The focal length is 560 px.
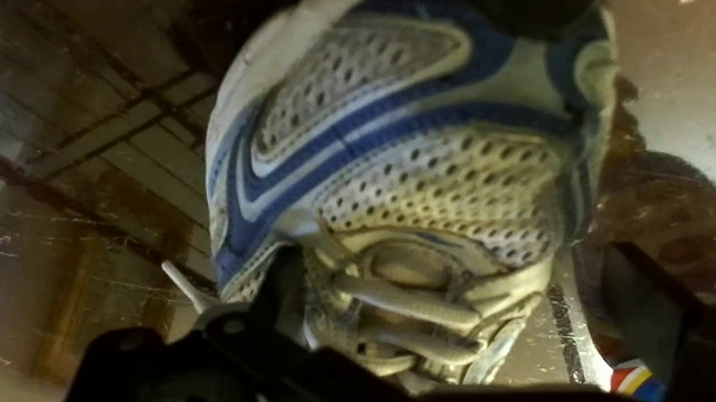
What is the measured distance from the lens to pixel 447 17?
0.379 ft

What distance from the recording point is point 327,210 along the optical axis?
0.441ft

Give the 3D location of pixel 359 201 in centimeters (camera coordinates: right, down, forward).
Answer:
(0.0, 0.0, 13.1)

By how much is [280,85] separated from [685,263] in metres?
0.20

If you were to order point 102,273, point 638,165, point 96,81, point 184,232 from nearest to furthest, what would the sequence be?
point 96,81 < point 638,165 < point 184,232 < point 102,273

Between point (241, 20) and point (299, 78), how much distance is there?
0.04 m

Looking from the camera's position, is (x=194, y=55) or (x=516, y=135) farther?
(x=194, y=55)

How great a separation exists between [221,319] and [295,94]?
53 mm

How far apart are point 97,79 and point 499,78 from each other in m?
0.12

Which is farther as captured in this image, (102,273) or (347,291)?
(102,273)

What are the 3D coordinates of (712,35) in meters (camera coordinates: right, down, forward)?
(0.095, -0.045, 0.151)

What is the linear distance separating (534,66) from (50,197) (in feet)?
0.59

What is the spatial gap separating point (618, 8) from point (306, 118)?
0.285ft

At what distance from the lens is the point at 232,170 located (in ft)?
0.48

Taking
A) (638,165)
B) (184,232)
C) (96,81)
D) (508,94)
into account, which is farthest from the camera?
(184,232)

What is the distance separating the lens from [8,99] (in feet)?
0.56

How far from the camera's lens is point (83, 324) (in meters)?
0.29

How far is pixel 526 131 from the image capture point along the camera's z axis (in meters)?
0.12

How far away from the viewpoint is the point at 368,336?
146 millimetres

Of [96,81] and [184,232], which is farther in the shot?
[184,232]

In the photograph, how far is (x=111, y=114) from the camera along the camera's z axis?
17.6 centimetres

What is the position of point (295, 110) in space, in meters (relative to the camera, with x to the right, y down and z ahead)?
(-0.015, -0.021, 0.130)

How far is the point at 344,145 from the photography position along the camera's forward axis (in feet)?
0.42
